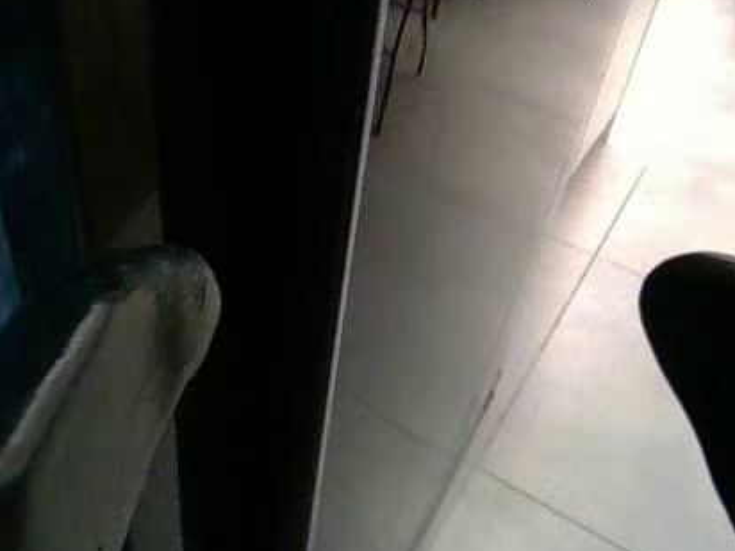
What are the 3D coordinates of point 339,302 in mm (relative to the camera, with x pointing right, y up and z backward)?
(-6, -6, -166)

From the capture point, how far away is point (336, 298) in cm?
16.5

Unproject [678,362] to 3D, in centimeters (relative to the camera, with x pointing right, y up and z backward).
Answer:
(4.2, -1.2, -9.8)

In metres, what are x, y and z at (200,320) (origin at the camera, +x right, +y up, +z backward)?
(-0.024, -0.006, -0.104)

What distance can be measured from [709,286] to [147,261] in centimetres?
7.1

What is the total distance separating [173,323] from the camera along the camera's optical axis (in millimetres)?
93

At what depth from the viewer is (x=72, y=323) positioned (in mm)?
72

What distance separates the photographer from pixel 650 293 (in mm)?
105

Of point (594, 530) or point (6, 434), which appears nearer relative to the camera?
point (6, 434)

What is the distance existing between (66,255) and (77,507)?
95mm

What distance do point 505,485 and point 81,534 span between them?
0.882 meters

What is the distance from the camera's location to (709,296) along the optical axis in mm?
91

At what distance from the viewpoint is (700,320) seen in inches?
3.65

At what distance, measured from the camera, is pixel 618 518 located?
88.8cm

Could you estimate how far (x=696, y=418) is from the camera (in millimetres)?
94

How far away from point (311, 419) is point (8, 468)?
5.47 inches

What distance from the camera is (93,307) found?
75 millimetres

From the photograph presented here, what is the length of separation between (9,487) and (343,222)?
0.100m
